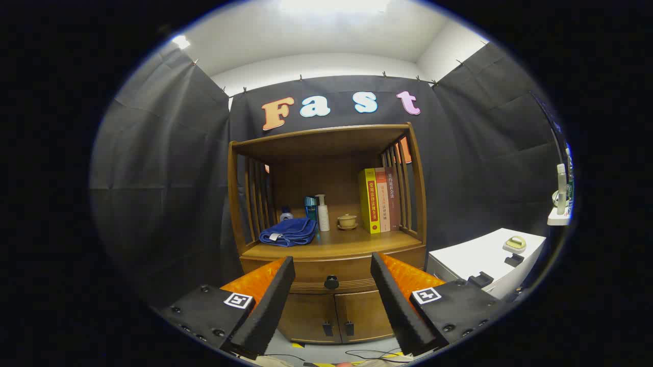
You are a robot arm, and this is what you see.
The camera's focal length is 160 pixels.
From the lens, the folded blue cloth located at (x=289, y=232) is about 57.3 cm away.
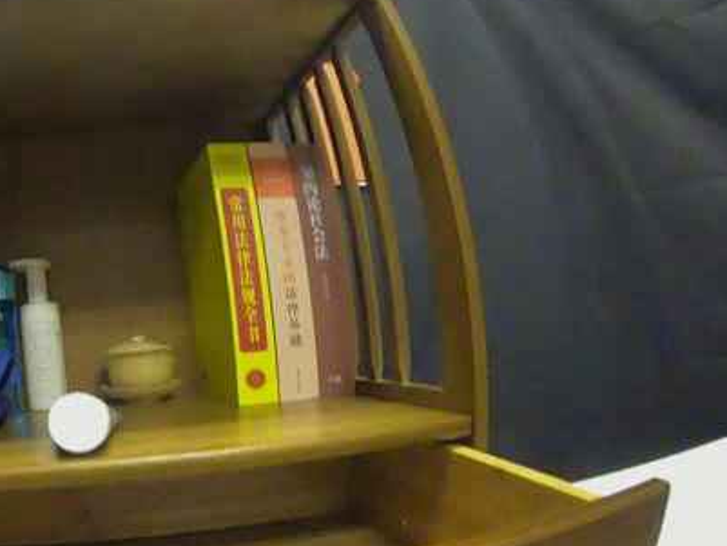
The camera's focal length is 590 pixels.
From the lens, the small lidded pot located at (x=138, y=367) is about 58.7 cm away.
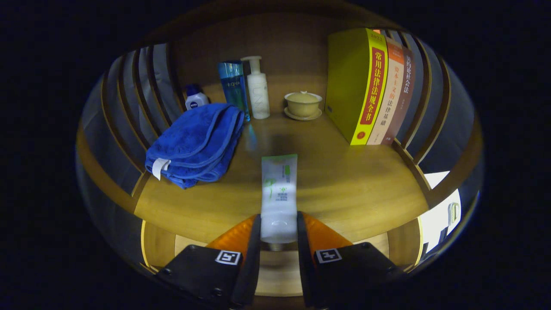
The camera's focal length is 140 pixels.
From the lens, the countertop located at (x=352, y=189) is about 18.1 cm away.
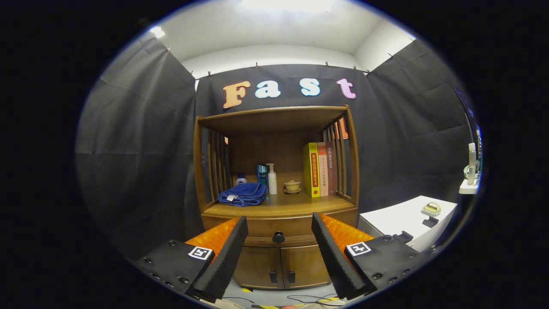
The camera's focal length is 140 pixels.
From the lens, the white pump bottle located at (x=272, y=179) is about 78.1 cm away.
